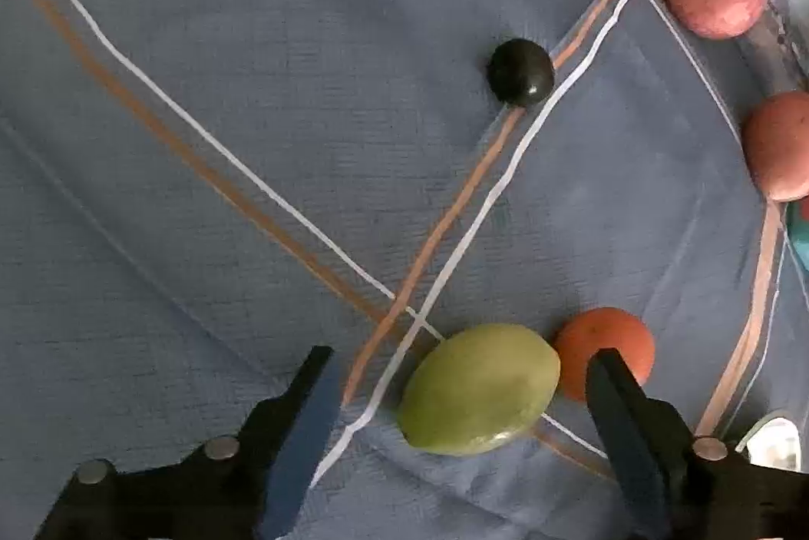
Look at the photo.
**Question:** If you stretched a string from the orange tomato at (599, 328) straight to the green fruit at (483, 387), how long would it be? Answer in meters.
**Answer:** Approximately 0.056 meters

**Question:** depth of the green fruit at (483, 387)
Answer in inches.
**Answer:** Approximately 5.2 inches

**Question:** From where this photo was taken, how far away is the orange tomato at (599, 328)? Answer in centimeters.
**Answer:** Approximately 16.5 centimeters

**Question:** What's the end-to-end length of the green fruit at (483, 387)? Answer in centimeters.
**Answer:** Approximately 5.3 centimeters

